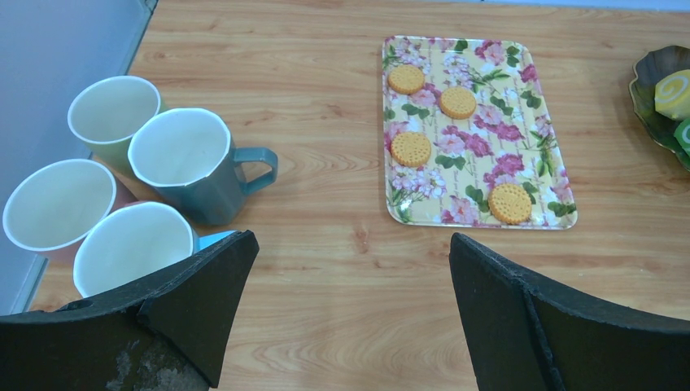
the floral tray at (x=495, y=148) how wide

Around 21.3 centimeters across.

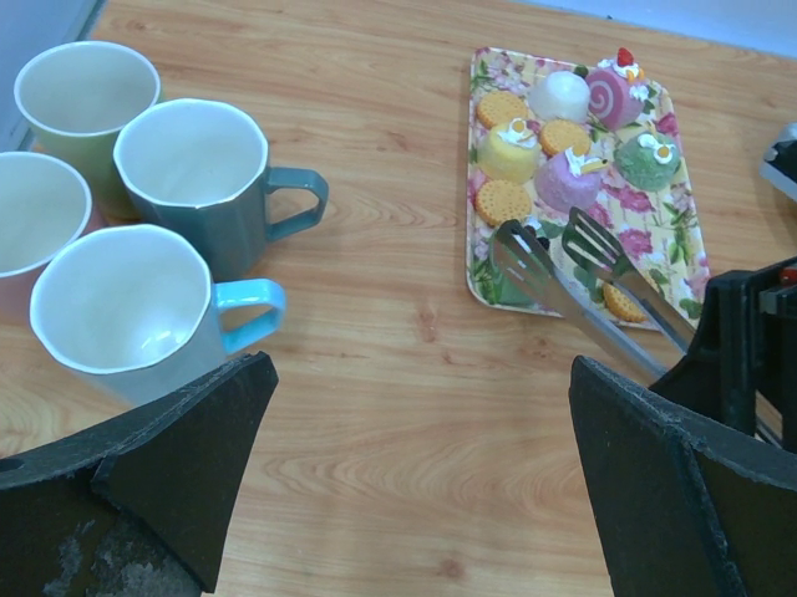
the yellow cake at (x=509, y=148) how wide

Around 5.3 centimeters across.

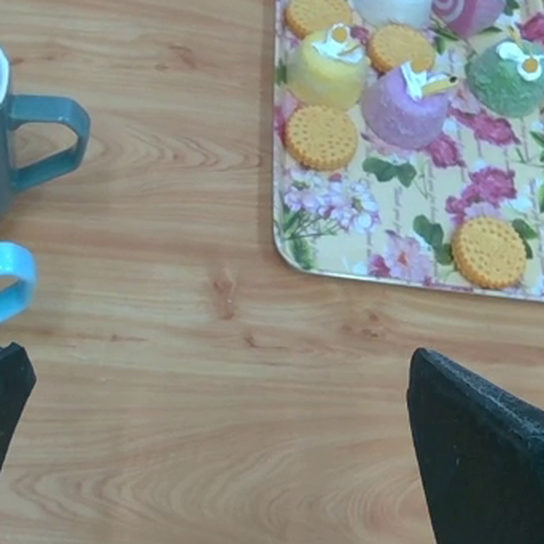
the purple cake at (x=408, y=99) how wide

Around 5.2 centimeters across.

